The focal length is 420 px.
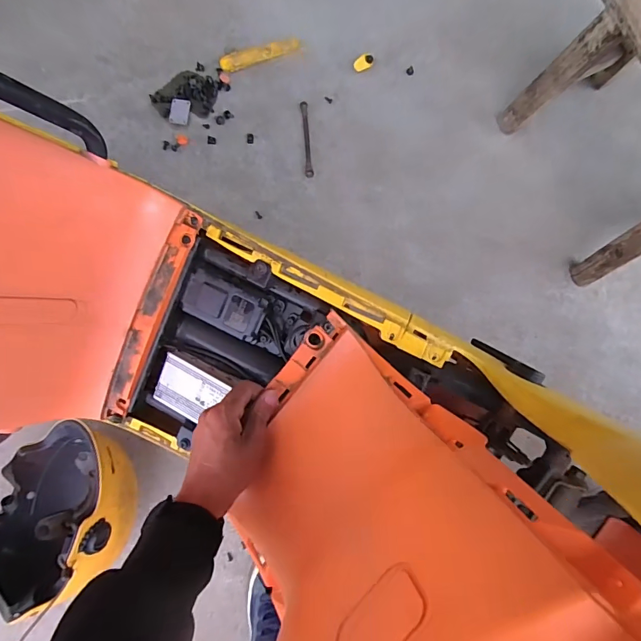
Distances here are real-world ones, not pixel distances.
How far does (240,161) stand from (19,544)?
711 millimetres

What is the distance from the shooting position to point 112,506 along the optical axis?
56.4 cm

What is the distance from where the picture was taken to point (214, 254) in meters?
0.490

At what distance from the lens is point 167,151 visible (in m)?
0.755

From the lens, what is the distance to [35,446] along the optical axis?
63.8 centimetres

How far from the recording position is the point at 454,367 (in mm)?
499

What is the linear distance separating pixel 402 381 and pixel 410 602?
221mm

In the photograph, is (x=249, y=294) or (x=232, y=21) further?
(x=232, y=21)

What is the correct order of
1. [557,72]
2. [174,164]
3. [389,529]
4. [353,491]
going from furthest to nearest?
[174,164]
[557,72]
[353,491]
[389,529]

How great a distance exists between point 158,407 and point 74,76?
66.6cm

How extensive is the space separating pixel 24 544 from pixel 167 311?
0.471 m

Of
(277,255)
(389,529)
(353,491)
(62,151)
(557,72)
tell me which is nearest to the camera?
(389,529)

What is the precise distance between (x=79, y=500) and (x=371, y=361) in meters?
0.580

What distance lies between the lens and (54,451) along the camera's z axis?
646mm

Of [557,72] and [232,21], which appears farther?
[232,21]

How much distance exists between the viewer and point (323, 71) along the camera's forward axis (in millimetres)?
749

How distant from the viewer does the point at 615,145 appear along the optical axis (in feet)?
2.343

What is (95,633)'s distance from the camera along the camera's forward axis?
258mm

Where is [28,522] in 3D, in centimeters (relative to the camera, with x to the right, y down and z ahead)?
(-45.3, 31.3, 64.5)

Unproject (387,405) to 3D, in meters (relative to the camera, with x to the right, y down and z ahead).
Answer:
(0.062, 0.079, 0.383)

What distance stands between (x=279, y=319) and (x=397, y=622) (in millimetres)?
368

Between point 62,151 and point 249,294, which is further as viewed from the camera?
point 249,294

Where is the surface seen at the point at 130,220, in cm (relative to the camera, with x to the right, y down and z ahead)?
(-19.6, -10.4, 42.9)
